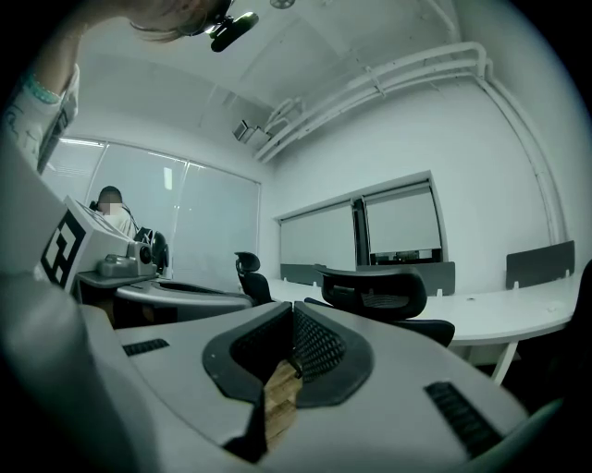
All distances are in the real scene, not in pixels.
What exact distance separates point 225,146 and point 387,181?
225.4cm

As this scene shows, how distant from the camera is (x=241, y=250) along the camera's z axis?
1.914 meters

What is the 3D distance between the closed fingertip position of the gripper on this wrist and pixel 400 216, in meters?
1.474

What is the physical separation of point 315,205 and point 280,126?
4.714 feet

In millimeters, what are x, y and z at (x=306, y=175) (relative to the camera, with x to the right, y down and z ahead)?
(154, -811, 1866)

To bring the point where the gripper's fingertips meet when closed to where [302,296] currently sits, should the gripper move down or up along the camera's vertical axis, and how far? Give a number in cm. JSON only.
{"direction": "down", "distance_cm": 48.7}

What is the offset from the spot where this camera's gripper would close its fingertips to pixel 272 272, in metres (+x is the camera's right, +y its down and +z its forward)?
(-0.361, 0.552, 2.072)

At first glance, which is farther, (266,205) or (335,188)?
(266,205)

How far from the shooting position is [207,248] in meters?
1.603

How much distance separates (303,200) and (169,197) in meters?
1.704

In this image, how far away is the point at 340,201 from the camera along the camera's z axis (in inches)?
62.94

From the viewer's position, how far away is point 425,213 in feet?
3.243

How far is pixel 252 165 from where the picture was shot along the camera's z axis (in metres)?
2.162

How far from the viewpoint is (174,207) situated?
1.362 m

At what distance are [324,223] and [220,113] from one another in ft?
8.221

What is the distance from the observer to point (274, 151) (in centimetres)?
204.0

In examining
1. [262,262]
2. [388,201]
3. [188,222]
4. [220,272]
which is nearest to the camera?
[388,201]

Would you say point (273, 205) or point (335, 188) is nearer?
point (335, 188)

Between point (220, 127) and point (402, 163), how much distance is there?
2.552 meters

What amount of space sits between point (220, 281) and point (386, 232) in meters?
2.015

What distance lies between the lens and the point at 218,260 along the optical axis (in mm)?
1680

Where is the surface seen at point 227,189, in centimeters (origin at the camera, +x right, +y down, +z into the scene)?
(-98.5, -64.0, 185.9)

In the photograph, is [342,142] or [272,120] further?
[272,120]

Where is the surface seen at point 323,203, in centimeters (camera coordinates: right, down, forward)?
(34.1, -37.6, 168.8)

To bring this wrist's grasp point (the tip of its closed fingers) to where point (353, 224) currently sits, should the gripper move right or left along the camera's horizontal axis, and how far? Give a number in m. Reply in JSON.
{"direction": "right", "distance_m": 0.643}

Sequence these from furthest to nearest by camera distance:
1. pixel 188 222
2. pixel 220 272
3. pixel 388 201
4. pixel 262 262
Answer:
pixel 262 262, pixel 220 272, pixel 188 222, pixel 388 201

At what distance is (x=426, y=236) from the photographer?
38.28 inches
